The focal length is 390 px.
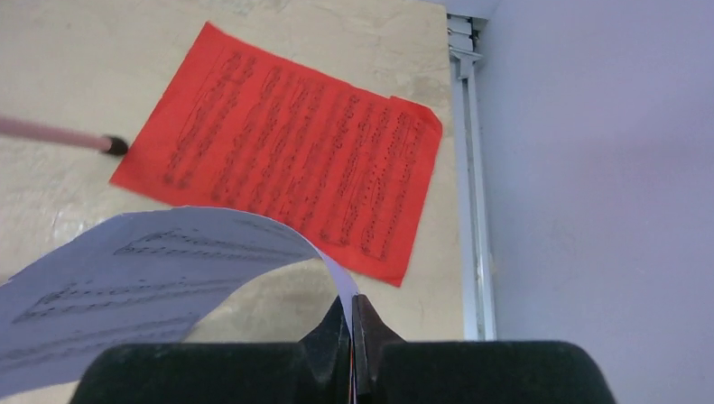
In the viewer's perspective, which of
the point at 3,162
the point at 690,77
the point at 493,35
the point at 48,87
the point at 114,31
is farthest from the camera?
the point at 493,35

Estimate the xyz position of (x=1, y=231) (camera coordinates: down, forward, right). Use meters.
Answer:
(0.025, 0.331, -0.304)

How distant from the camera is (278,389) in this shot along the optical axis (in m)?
0.031

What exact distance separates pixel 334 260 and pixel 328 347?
0.296m

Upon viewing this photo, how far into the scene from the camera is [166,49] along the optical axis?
427 millimetres

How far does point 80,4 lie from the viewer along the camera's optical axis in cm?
42.5

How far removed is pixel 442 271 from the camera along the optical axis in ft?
1.316

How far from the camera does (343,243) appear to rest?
38.9 cm

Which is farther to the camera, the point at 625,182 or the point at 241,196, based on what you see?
the point at 241,196

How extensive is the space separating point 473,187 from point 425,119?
10.0cm

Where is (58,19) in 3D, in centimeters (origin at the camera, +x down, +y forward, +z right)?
(-19.3, 41.3, -31.6)

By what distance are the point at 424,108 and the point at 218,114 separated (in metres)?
0.230

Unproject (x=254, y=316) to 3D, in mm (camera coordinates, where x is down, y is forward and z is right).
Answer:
(103, 349, -92)

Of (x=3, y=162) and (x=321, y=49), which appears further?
(x=321, y=49)

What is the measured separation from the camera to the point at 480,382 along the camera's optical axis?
31mm

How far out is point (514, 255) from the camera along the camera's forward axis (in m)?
0.427

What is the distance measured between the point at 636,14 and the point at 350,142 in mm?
273

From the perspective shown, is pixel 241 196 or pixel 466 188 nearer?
pixel 241 196

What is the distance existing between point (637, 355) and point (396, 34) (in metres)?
0.424

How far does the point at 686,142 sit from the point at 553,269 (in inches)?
6.08

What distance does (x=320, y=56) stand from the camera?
0.466 metres

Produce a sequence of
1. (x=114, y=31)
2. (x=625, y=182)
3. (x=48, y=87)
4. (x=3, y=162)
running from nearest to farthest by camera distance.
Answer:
(x=625, y=182), (x=3, y=162), (x=48, y=87), (x=114, y=31)

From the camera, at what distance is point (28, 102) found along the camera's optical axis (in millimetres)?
375
